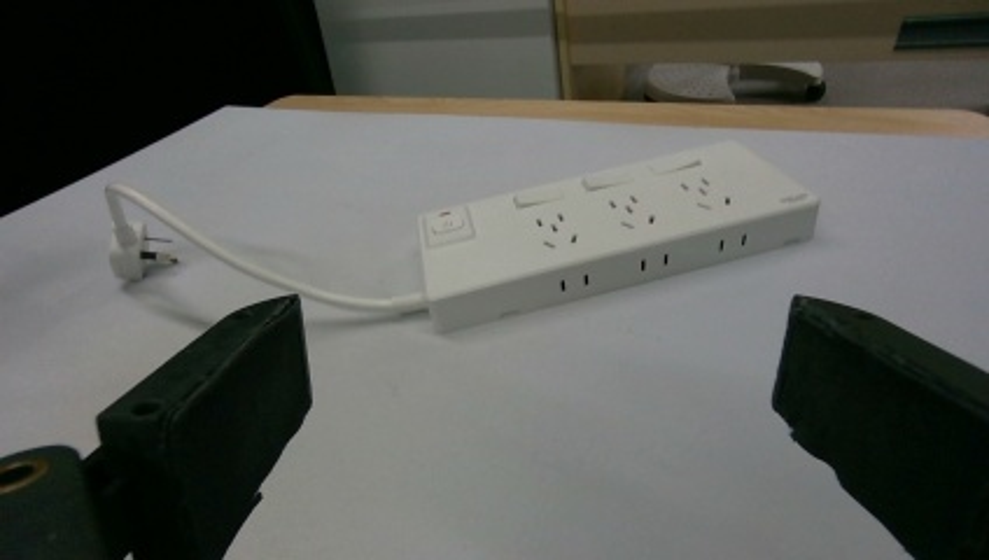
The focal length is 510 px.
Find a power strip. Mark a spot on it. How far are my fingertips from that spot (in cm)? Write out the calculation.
Where the fingertips would meet: at (533, 309), depth ≈ 11.2 cm
Power strip: at (537, 248), depth ≈ 27.2 cm
Forward = object depth − fingertip depth = 27.2 − 11.2 = 16.0 cm
Right of the fingertips ≈ 1.5 cm
Down from the fingertips ≈ -2.3 cm
Total distance = √(forward² + right² + down²) = √(16.0² + 1.5² + (-2.3)²) = 16.2 cm
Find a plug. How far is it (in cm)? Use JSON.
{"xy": [131, 255], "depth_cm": 34.5}
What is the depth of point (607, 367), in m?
0.23
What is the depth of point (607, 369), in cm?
23.1
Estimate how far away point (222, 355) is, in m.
0.07
